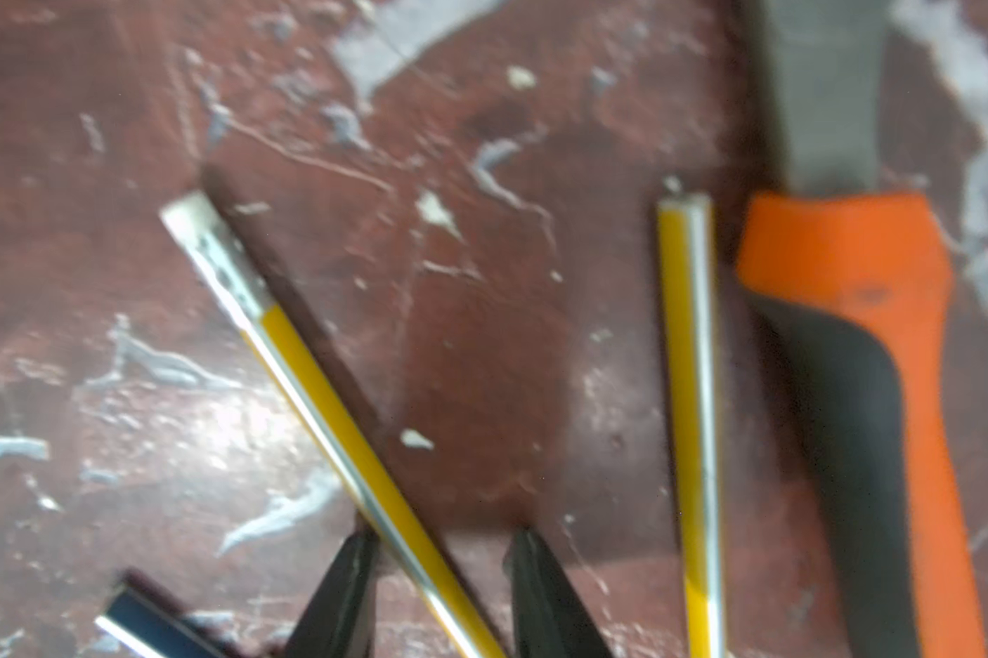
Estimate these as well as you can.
Exercise: find the lateral displacement from the fingertips to the yellow pencil at <319, 385>.
Answer: left 22 mm
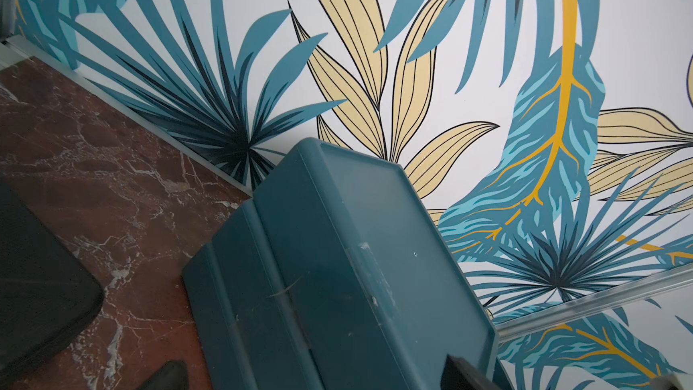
Exercise: find the lateral displacement from the fingertips to the flat black case at <1, 269>.
Answer: left 200 mm
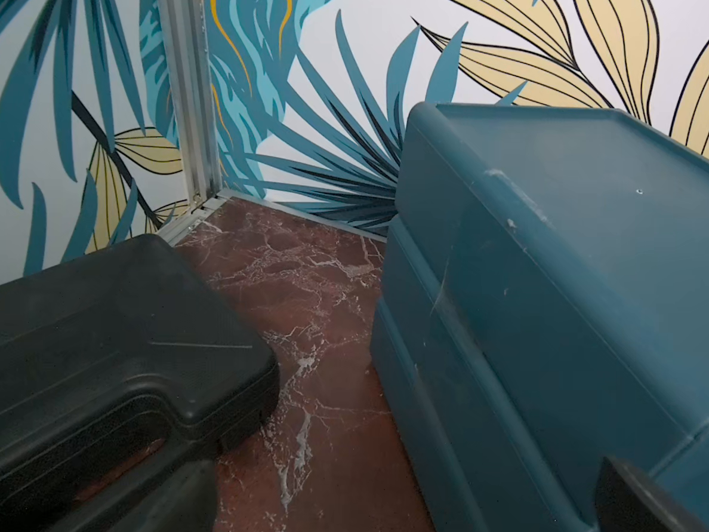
Exercise: find the lateral displacement from the fingertips to the flat black case at <18, 388>.
Answer: left 228 mm
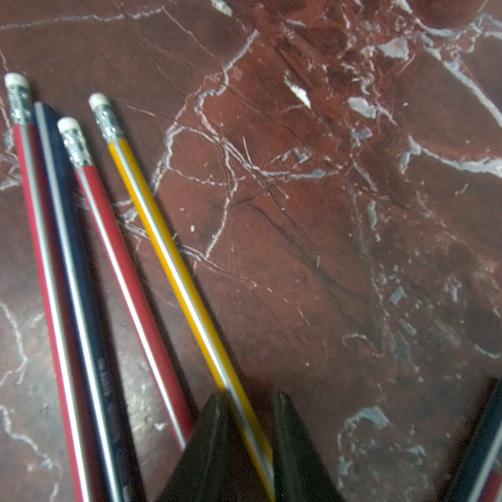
Exercise: find the lateral displacement from the fingertips to the red pencil at <123, 261>.
Answer: left 46 mm
